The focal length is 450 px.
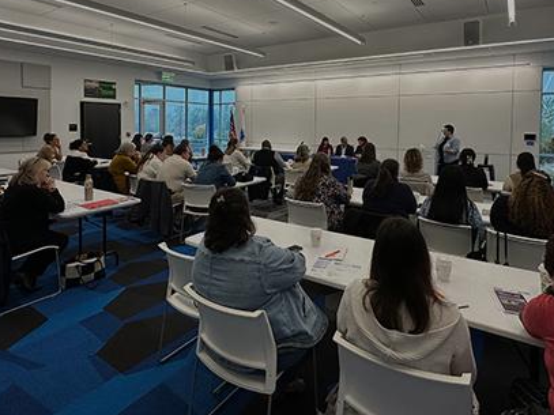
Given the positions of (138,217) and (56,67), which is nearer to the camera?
(138,217)

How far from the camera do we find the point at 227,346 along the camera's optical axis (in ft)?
6.38

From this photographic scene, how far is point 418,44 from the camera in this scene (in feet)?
32.2

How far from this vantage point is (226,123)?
53.0 ft

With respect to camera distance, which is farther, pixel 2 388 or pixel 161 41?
pixel 161 41

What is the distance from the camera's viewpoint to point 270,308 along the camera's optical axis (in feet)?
6.70

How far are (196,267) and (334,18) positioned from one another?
8.40m

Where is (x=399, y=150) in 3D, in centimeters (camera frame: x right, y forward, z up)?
(316, 1141, 147)

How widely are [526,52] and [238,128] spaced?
8.63 metres

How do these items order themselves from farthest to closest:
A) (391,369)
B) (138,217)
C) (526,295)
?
1. (138,217)
2. (526,295)
3. (391,369)

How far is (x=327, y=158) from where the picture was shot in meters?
4.43

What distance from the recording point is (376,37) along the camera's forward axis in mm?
10455

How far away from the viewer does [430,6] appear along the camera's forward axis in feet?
27.1

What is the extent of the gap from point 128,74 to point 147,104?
1.37 m

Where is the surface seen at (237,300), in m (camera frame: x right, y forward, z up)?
(-0.17, 2.02, -0.42)

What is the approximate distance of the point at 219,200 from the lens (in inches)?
83.4

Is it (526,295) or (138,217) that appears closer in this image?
(526,295)

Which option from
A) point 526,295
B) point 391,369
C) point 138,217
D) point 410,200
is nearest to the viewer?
point 391,369

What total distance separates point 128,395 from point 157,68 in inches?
491

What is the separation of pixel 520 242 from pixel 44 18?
394 inches

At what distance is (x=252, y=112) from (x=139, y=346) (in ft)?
40.0

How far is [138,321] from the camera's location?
3490 mm

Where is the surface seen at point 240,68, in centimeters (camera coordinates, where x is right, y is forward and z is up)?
(-103, 1302, 396)
